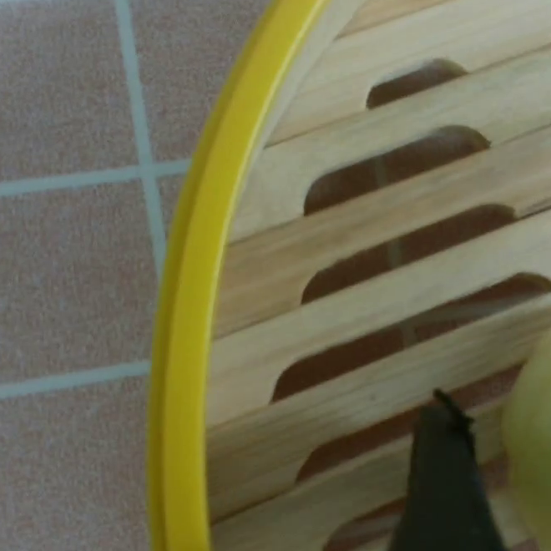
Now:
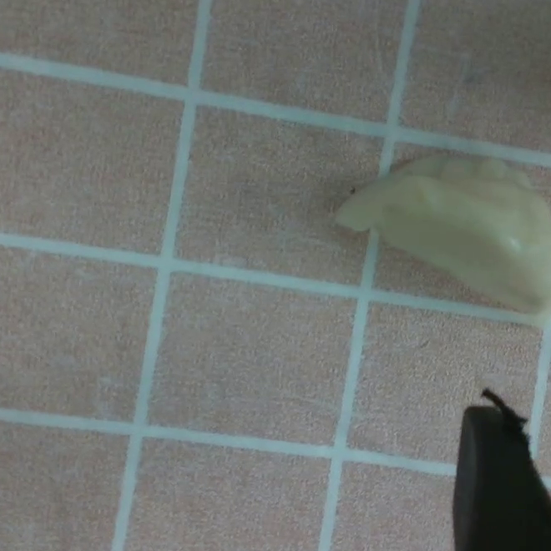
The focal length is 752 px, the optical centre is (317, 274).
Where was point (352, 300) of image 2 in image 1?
out of view
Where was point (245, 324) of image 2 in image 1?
out of view
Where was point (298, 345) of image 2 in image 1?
out of view
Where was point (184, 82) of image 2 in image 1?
out of view
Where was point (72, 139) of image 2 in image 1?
out of view
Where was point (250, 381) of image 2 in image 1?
out of view
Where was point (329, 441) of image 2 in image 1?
out of view
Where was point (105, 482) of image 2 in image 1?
out of view
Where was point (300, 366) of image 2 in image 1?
out of view
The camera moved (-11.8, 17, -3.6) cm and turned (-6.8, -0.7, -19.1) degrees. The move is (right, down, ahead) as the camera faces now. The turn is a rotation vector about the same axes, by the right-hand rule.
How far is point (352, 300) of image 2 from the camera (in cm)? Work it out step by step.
Same point in image 1: out of view, so can't triangulate
Estimated depth ≈ 18.3 cm
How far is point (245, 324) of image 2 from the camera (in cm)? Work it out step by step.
Same point in image 1: out of view, so can't triangulate
Estimated depth ≈ 18.0 cm
